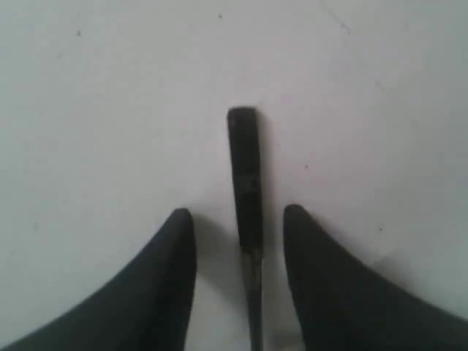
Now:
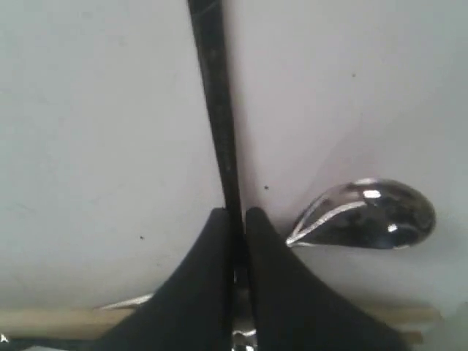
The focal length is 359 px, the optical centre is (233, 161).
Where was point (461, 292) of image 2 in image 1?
out of view
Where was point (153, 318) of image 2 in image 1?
on the gripper
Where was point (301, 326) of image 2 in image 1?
on the gripper
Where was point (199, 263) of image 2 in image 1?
on the gripper
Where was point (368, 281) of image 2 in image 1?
out of view
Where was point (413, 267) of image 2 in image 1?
out of view
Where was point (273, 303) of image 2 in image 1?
on the gripper
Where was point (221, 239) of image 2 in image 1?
on the gripper
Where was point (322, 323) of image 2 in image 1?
on the gripper
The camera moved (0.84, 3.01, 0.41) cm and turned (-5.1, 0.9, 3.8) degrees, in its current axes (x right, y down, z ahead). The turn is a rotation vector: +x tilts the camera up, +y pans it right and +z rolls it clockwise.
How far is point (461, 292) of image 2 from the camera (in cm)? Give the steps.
Same point in image 1: out of view, so can't triangulate
Depth ≈ 15.0 cm
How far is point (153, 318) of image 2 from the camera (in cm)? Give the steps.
Same point in image 1: it moves with the camera, so can't triangulate
Depth ≈ 6.9 cm
